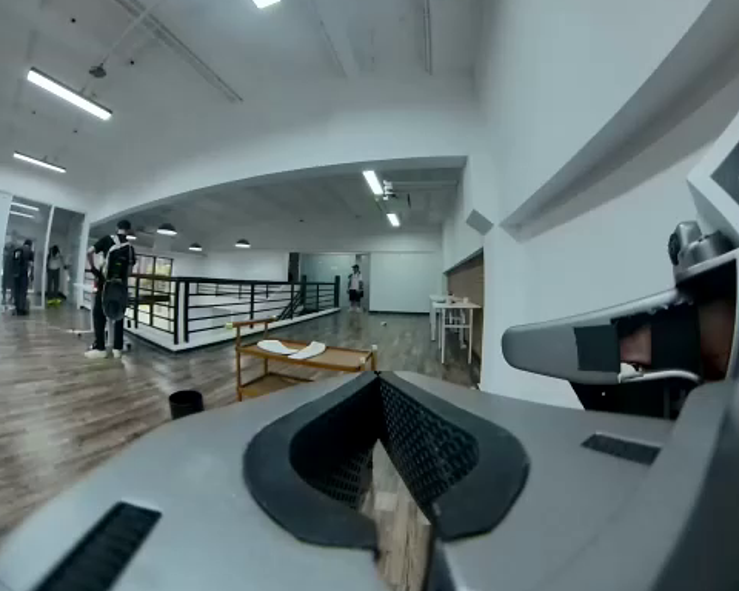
The nearer to the camera, of point (428, 91) and point (257, 85), is point (428, 91).
The depth of point (234, 165) is 7.2 ft.
The segment joining point (228, 185) and point (257, 85) has a length of 4.3 ft.
